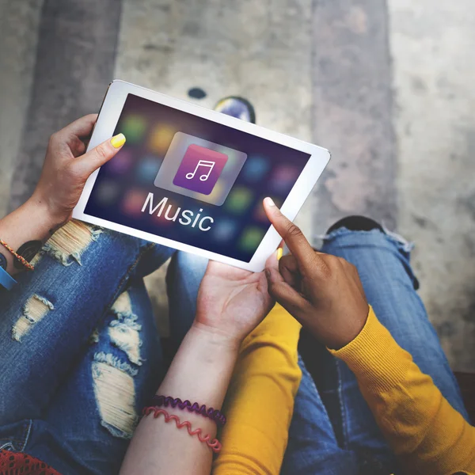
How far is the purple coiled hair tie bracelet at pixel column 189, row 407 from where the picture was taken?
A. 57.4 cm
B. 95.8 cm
A.
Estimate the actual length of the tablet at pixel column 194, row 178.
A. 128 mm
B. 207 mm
B.
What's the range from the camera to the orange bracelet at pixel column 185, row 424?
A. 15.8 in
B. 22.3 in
B.
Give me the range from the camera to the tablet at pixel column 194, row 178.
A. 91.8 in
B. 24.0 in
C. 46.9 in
B.
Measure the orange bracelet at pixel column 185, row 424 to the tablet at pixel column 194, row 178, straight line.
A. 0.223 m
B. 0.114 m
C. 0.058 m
A.
